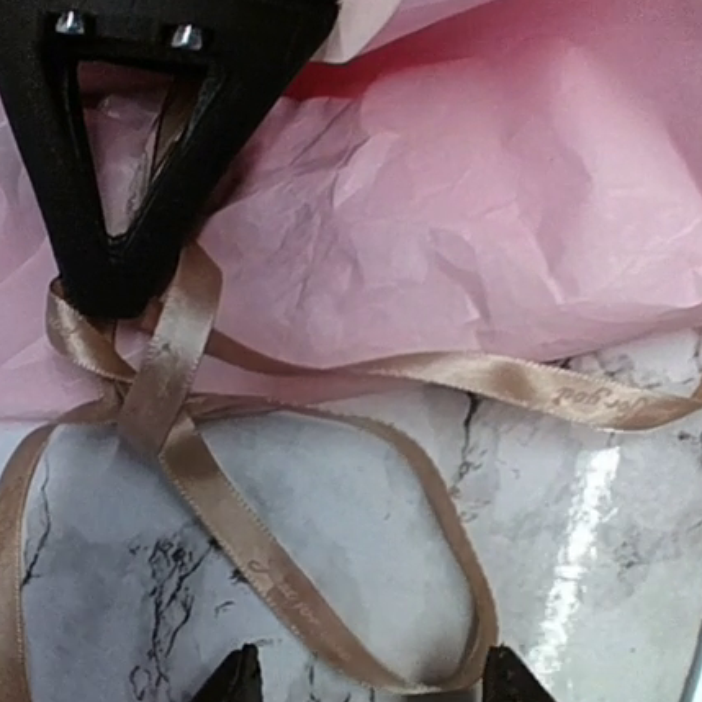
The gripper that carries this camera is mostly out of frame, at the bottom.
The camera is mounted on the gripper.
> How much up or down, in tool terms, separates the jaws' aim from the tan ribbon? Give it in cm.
up: 3.8
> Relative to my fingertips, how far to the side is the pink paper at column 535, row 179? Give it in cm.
right: 3.4
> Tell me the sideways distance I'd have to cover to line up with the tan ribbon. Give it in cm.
left: 4.4
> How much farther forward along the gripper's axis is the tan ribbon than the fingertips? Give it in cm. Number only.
3.3
